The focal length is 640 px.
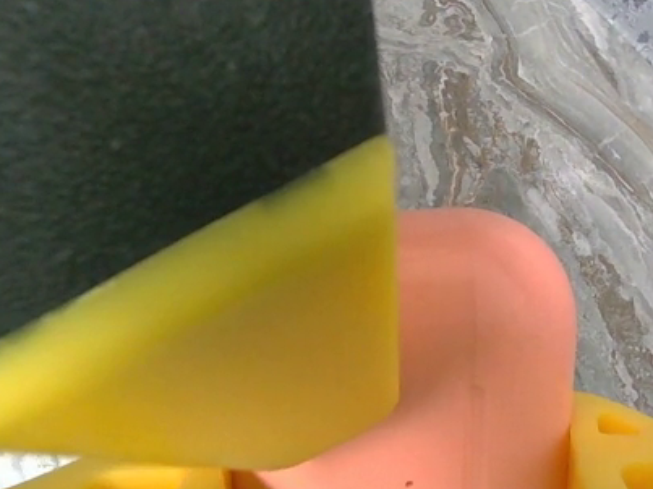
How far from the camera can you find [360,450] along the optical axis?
71 mm

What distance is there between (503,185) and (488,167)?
15 mm

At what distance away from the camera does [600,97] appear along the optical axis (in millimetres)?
452

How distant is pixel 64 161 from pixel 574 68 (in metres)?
0.484

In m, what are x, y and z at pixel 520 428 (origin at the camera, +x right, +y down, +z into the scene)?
(0.022, 0.021, 0.071)

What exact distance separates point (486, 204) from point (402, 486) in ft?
1.085

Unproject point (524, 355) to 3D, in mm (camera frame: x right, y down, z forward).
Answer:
(22, 12, 69)

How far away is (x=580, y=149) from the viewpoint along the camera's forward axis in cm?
42.4

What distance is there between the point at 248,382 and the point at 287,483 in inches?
1.06

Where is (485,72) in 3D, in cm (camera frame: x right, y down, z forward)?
(11.3, -12.3, 43.6)

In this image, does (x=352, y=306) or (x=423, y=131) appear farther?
(x=423, y=131)

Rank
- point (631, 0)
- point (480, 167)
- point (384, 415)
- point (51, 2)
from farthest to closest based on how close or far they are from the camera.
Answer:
point (631, 0) > point (480, 167) > point (384, 415) > point (51, 2)

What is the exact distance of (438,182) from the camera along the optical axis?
1.261ft

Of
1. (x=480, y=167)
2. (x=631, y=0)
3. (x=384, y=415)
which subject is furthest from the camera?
(x=631, y=0)

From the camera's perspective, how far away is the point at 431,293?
0.067 meters

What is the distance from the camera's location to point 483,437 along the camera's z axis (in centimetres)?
7.1

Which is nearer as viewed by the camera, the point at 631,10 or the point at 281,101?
the point at 281,101

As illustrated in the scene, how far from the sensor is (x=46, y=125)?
0.039 metres

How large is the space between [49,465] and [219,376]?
0.262 meters

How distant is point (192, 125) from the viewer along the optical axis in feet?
0.137

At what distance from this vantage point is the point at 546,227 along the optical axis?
38.7cm

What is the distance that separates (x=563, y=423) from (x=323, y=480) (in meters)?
0.029

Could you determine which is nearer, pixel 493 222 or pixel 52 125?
pixel 52 125
